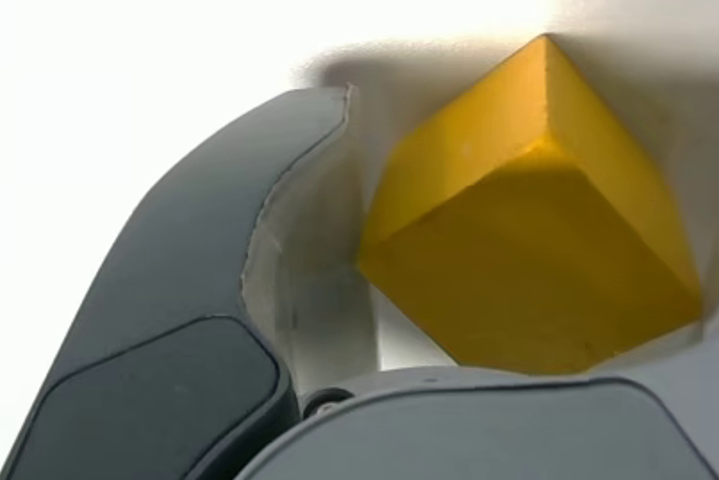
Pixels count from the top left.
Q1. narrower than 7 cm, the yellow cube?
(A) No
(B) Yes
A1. B

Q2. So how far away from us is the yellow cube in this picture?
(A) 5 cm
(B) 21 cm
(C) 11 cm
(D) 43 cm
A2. C

